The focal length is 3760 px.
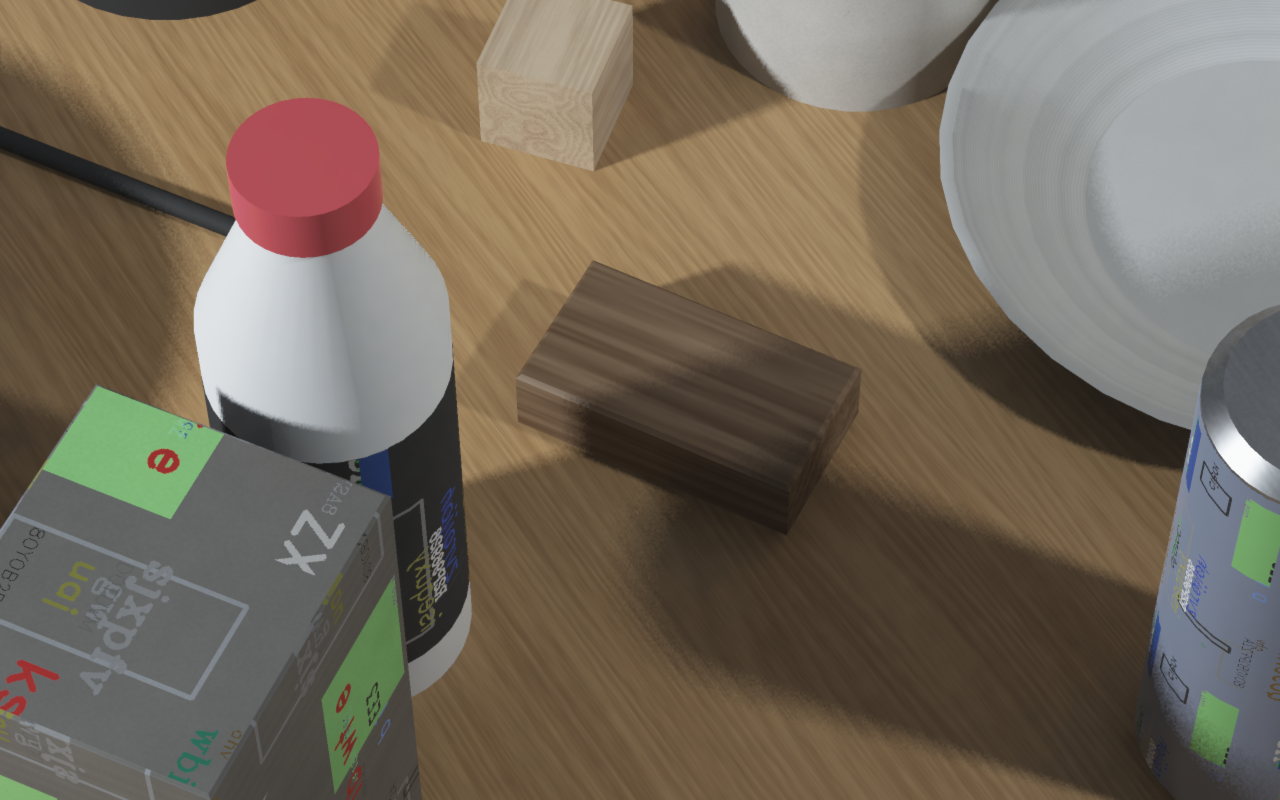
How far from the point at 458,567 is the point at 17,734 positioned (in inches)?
5.82

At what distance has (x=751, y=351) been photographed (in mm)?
890

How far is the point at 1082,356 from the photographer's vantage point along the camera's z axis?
0.888 metres

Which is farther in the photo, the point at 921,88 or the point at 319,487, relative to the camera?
the point at 921,88

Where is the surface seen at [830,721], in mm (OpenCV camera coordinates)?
(43, 73, 855)

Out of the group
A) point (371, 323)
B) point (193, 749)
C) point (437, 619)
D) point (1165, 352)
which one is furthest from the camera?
point (1165, 352)

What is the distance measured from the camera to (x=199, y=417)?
90.4 cm

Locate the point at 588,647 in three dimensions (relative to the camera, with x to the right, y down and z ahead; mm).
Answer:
(-12, 57, 867)

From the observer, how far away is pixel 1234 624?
77.3cm

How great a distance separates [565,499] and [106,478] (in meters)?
0.171

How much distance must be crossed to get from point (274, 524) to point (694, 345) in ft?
0.588

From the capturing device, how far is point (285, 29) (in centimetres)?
97.5

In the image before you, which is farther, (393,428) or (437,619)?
(437,619)

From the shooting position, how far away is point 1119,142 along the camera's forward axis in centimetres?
94.8

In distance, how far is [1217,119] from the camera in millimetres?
952

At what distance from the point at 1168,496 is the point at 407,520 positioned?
0.642 ft

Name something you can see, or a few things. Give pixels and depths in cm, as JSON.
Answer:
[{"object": "block", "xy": [556, 77], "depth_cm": 92.6}]

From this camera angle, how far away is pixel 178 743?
0.709m
